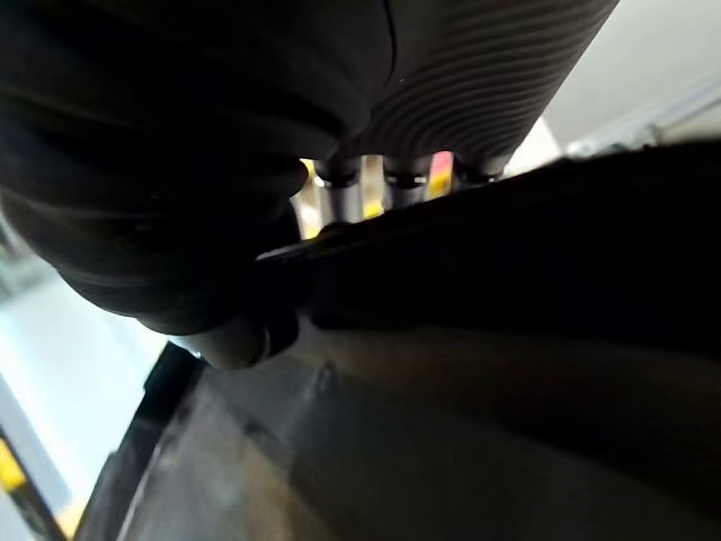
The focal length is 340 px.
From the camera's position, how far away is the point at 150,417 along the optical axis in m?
0.206

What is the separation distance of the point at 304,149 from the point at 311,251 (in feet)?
0.106

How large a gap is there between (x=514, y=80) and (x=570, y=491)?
0.080 m

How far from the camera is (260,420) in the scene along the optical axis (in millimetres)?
133

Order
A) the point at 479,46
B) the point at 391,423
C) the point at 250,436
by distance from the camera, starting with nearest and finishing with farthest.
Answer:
1. the point at 479,46
2. the point at 391,423
3. the point at 250,436

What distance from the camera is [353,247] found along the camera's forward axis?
0.083 metres

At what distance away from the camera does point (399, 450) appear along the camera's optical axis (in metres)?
0.088

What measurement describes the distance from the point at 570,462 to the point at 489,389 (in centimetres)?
1.9

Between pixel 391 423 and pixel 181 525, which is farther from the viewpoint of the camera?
pixel 181 525

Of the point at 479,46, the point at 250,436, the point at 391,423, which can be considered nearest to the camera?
the point at 479,46

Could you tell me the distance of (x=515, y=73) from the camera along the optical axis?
0.217 feet

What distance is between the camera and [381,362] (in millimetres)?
94

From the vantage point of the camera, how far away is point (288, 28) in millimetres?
45

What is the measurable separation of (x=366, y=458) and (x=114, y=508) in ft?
0.698

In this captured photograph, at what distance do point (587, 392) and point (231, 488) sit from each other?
141 mm

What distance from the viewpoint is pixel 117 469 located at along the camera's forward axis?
0.691ft

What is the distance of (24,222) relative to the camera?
0.063 m

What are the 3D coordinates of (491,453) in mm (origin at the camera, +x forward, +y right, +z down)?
(73, 30, 37)

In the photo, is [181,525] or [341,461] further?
[181,525]

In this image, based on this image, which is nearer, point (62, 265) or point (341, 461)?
point (62, 265)

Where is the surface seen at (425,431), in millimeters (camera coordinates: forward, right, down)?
(84, 18, 37)

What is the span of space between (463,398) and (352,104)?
6.7 cm

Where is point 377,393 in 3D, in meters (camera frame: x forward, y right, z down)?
(0.095, 0.007, 0.031)
